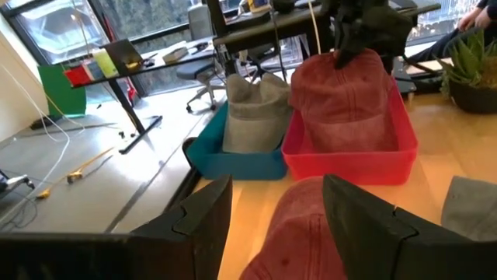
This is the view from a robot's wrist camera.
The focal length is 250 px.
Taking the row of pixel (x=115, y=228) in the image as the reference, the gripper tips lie above it.
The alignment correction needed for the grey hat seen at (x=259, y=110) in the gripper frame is 0.007 meters to the right and 0.059 meters down.
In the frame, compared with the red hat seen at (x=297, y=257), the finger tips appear higher.
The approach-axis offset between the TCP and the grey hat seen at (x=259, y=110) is 0.412 meters.
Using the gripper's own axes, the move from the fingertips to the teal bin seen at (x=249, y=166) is 0.013 meters to the left, 0.133 meters down and 0.299 meters forward.
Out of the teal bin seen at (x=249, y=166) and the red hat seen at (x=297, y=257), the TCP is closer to the red hat.
